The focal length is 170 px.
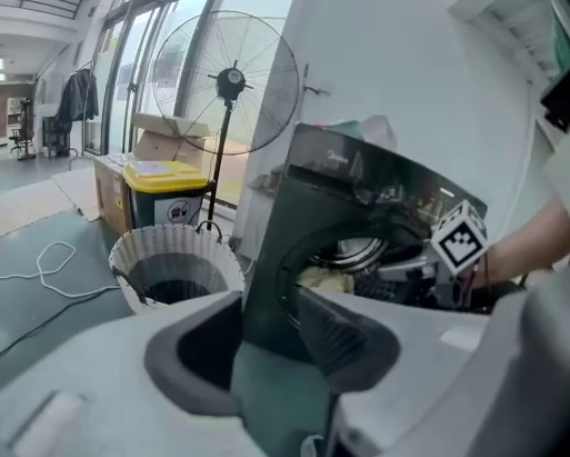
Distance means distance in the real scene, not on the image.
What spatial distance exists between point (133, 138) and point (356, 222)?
7.809ft

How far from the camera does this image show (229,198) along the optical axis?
1540 mm

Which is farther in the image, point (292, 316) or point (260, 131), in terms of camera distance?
point (260, 131)

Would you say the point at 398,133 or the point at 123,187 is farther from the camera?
the point at 398,133

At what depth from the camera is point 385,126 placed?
341mm

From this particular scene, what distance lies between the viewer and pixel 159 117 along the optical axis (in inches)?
31.06

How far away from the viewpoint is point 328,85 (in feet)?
2.630

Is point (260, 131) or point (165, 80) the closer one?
point (260, 131)

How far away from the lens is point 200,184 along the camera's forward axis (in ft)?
2.247

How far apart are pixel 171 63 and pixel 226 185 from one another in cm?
146.6

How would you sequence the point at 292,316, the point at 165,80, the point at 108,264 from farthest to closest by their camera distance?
the point at 165,80 > the point at 108,264 > the point at 292,316

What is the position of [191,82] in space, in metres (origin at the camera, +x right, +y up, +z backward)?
(-0.829, 1.341, -1.057)

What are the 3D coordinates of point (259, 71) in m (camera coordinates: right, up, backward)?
(-0.136, 1.021, -0.815)

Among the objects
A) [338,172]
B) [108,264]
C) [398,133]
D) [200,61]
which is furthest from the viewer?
[200,61]

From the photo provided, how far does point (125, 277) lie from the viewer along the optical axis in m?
0.274

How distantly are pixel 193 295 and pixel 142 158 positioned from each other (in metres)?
1.113

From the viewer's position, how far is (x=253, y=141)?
97.9 cm

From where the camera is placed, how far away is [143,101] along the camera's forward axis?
1.186 metres

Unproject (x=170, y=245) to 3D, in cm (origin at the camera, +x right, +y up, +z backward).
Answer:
(-45.7, -7.8, -58.6)

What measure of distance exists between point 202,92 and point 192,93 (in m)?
0.124

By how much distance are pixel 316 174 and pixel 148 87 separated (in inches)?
89.42

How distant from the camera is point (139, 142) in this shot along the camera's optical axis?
0.916m

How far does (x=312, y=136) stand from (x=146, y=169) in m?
0.697
